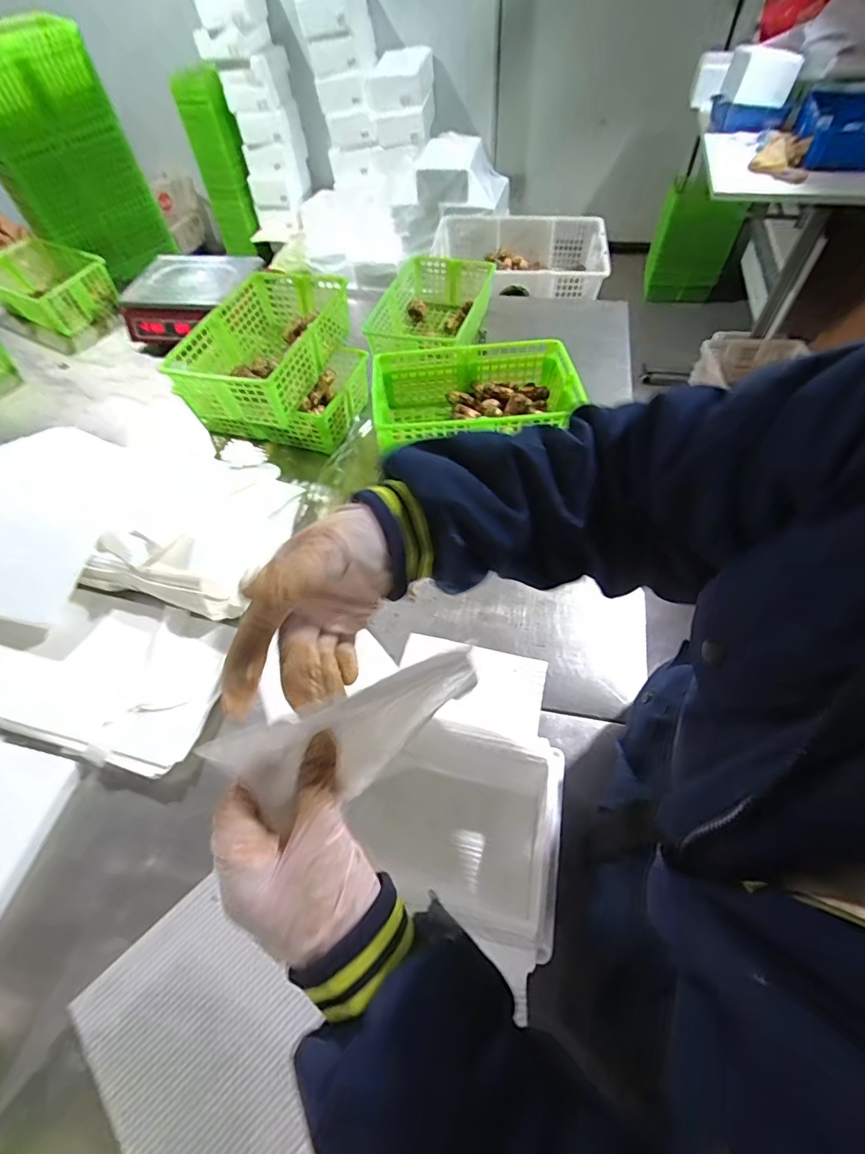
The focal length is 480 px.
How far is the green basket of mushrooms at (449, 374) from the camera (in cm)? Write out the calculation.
Opposite edges: (371, 407), (578, 373)
True size ≈ 37.2 cm
Apparent size = sqrt((578 - 371)^2 + (407 - 373)^2) = 210 px
Distance from the camera = focal length * true size / apparent size = 480 * 37.2 / 210 = 85.0 cm
